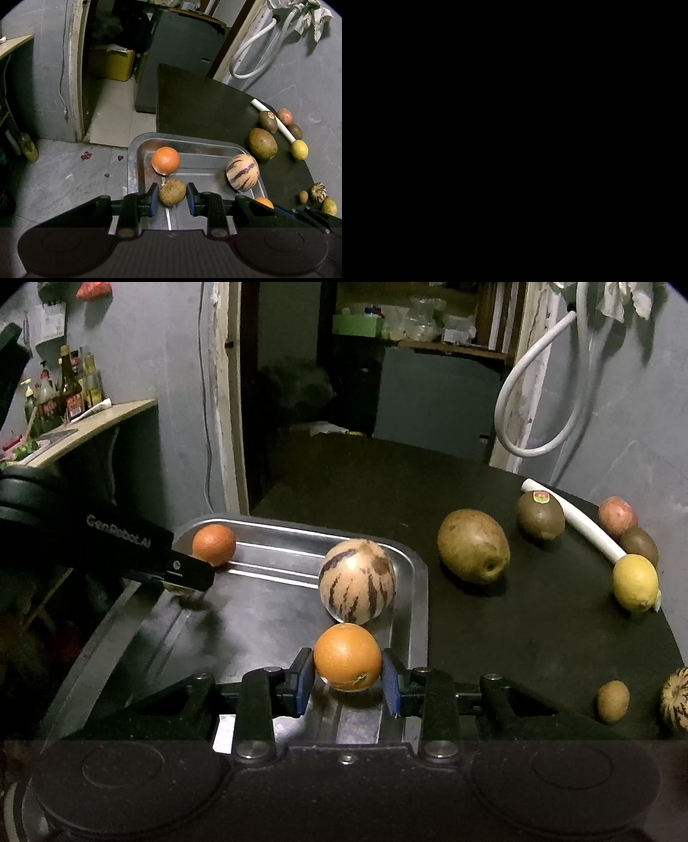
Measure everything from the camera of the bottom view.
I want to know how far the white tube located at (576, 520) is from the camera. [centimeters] Approximately 32.7 cm
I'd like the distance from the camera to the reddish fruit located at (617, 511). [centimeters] Approximately 31.6 cm
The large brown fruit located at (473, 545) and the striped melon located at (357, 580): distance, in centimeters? Approximately 9.4 cm
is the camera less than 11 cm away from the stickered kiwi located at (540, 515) No
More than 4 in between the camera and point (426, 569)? Yes
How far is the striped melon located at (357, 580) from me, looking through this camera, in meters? Approximately 0.184 m
